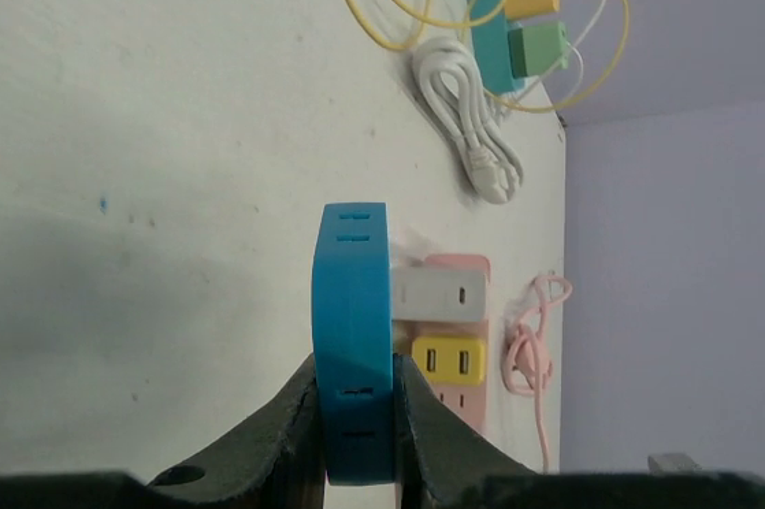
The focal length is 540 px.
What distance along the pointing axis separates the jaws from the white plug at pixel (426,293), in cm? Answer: About 9.9 cm
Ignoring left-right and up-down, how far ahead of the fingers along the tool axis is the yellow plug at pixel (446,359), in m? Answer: About 0.076 m
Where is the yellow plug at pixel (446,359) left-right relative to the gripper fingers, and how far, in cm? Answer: Right 3.8 cm
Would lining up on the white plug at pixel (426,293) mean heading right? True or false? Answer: True
